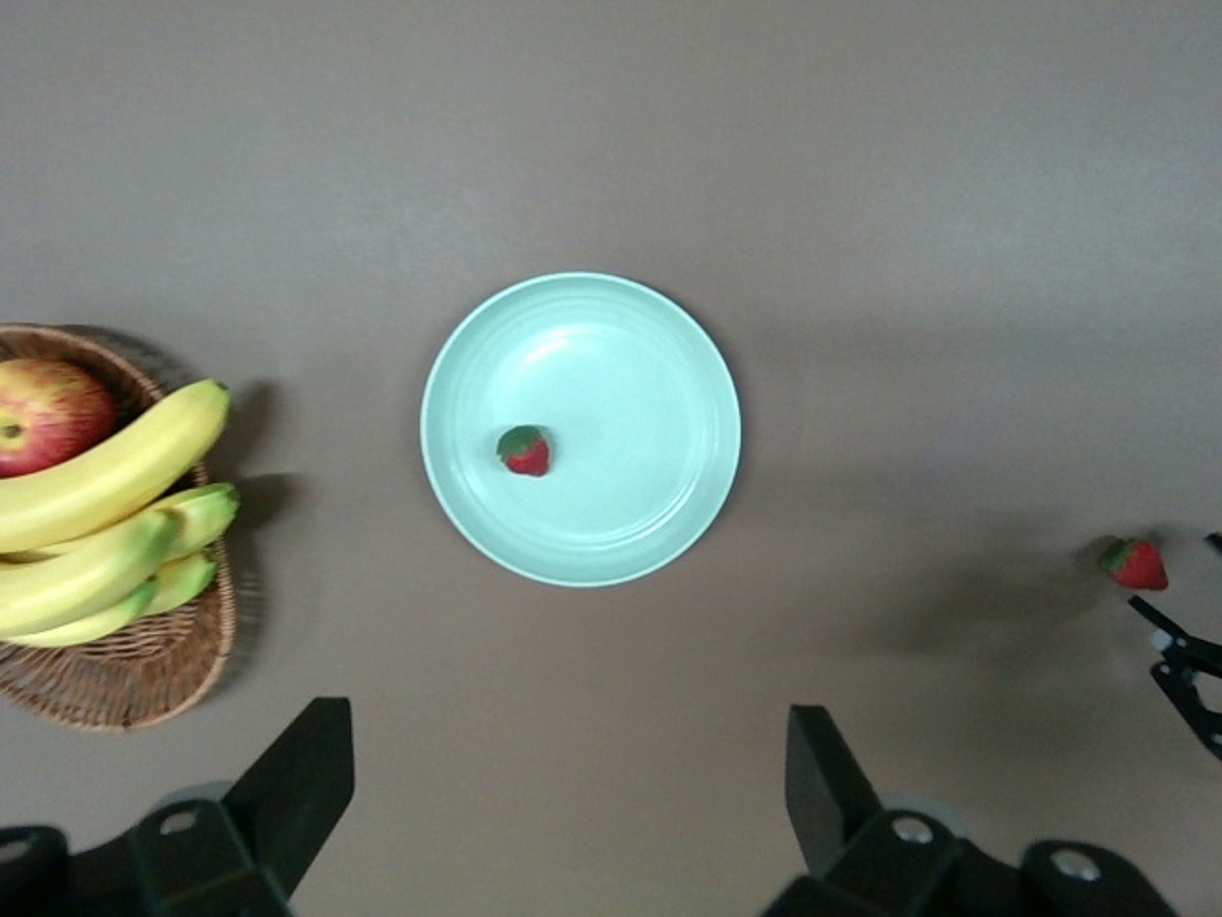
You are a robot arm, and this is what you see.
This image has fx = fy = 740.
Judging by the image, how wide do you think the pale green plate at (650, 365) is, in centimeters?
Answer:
Maybe 20.0 centimeters.
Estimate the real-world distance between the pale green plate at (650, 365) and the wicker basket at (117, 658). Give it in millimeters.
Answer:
Looks like 433 millimeters.
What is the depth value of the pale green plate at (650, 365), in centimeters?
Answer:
I'd say 46.7 centimeters.
